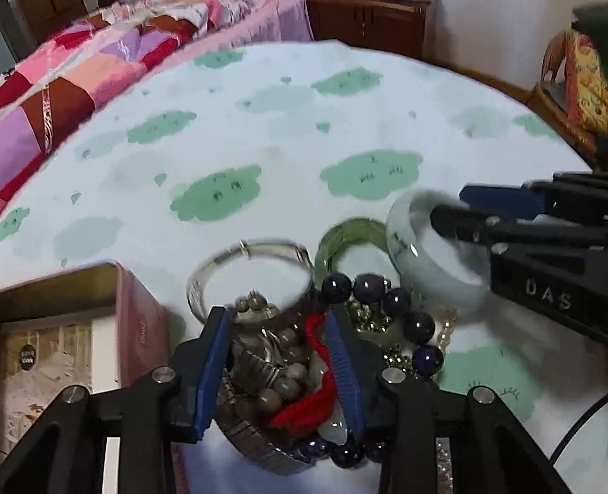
[INFO] 3D distance between the point at (x=258, y=155) and the open tin at (x=35, y=342): 21 cm
[INFO] the point at (x=235, y=147) depth value: 23 cm
[INFO] point-to-point distance the point at (x=235, y=147)–the point at (x=246, y=59): 16 cm
[INFO] the point at (x=102, y=380) vs the point at (x=280, y=475) closest: the point at (x=280, y=475)
[INFO] the open tin at (x=35, y=342) z distance from camera: 14 cm
